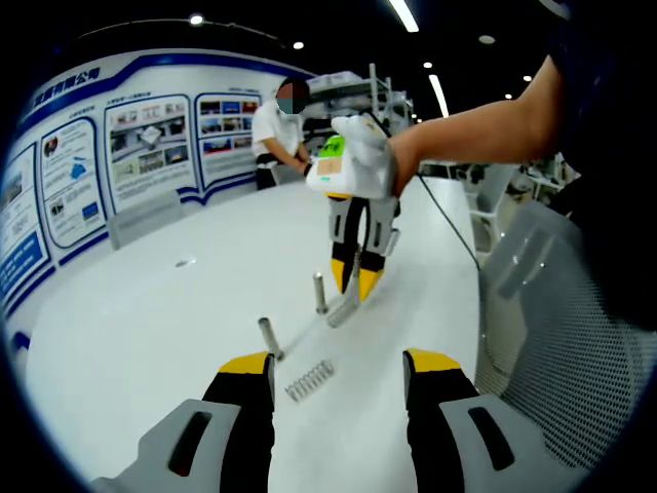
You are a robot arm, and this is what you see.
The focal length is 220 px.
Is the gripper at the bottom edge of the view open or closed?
It is open.

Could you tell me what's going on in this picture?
A wrist-level view shows gripper jaws over a white table with metal springs and pins, while someone's arm works another gripper nearby and a person in a white top stands in the background.

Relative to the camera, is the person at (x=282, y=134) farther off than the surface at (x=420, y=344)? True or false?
True.

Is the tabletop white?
Yes, it's white.

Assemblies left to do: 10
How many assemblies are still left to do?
There are 10 assemblies left to do.

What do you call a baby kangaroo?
A baby kangaroo is called a joey.

